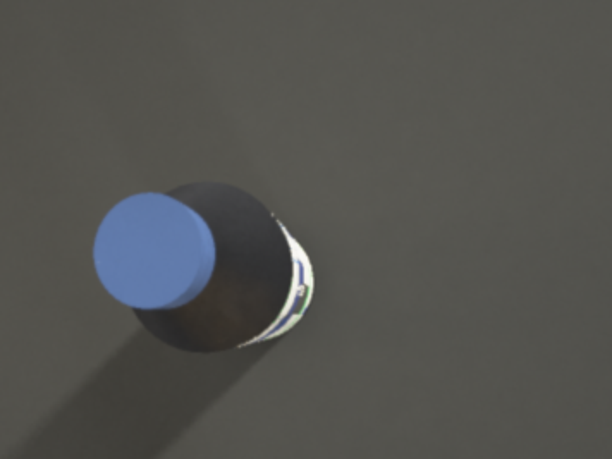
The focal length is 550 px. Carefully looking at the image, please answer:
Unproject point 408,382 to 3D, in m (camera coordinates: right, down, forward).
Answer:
(0.051, 0.080, 0.295)

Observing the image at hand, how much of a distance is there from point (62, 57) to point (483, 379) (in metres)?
0.31

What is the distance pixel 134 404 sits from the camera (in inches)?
11.97

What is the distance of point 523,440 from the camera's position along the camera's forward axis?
0.29 metres

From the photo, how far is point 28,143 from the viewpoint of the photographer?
13.18 inches

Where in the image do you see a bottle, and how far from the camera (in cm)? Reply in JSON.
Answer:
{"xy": [179, 260], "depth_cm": 13.6}

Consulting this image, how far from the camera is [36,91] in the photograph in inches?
13.35

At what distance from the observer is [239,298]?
0.551 feet

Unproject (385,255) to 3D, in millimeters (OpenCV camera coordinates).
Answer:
(40, 15, 306)

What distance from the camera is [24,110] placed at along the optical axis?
13.31 inches

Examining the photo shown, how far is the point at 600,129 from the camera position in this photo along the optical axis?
307 mm

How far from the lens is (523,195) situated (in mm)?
305
